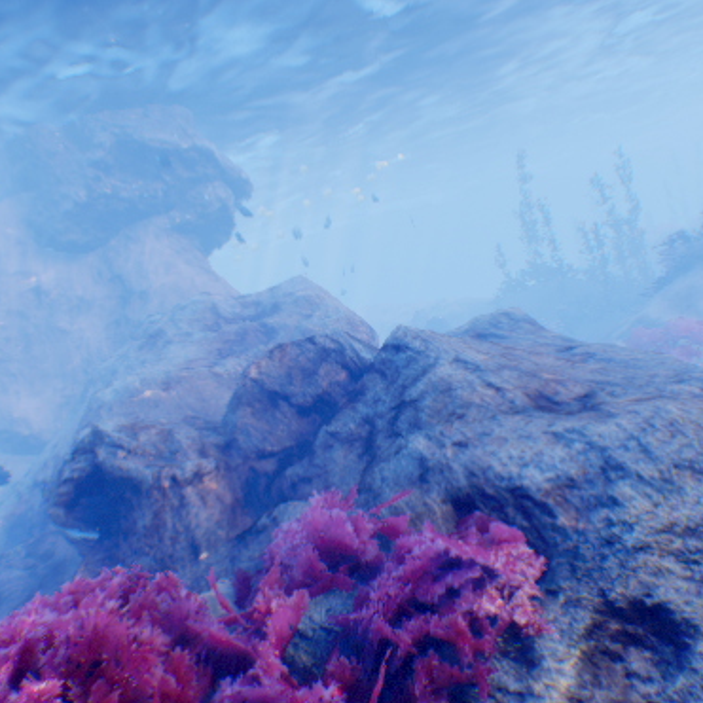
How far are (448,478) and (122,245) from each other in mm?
18507

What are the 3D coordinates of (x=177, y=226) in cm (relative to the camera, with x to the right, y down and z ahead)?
(-615, -446, 2159)

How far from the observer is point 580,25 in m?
25.0

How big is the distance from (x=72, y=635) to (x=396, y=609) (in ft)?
6.42

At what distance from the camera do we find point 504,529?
426 cm

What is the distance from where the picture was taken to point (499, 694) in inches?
147

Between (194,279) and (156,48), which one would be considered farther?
(194,279)

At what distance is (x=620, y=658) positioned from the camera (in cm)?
394

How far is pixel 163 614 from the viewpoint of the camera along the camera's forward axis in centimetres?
382

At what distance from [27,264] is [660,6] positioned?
89.6ft

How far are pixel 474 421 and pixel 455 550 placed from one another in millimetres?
1952

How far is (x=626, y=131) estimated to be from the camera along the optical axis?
63.6 m

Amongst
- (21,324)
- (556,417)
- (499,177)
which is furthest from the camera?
(499,177)

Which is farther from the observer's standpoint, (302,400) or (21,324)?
(21,324)

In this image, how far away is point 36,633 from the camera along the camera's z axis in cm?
301

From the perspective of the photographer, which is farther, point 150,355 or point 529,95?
point 529,95

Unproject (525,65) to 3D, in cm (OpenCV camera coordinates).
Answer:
(848, -1388, 2869)

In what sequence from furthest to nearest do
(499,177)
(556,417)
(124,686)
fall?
(499,177) > (556,417) > (124,686)

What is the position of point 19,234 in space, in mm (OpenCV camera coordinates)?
(-11238, -4023, 20875)

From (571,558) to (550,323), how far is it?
1040 inches

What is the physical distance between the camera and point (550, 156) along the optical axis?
6705cm

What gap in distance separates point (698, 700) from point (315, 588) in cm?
254

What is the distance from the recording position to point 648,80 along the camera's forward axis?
40.1m
